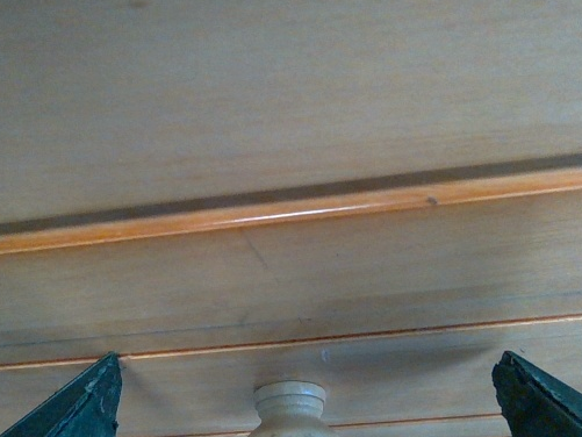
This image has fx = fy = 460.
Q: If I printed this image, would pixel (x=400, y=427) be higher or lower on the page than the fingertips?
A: Lower.
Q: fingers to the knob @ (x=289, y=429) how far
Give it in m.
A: 0.017 m.
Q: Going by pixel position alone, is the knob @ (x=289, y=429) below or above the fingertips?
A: Below.
